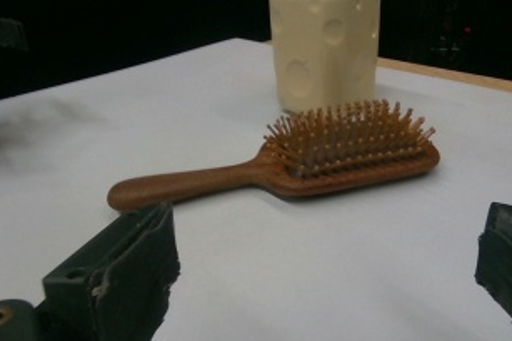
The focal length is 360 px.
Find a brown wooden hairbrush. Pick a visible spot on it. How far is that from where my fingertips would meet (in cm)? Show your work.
Where the fingertips would meet: pixel (318, 221), depth ≈ 11.2 cm
Brown wooden hairbrush: pixel (336, 149), depth ≈ 24.9 cm
Forward = object depth - fingertip depth = 24.9 - 11.2 = 13.7 cm
Right of the fingertips ≈ 2.3 cm
Down from the fingertips ≈ -4.1 cm
Distance = √(forward² + right² + down²) = √(13.7² + 2.3² + (-4.1)²) = 14.5 cm
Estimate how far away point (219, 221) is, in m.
0.24
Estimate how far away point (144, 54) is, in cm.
67.9
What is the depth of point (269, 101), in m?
0.41
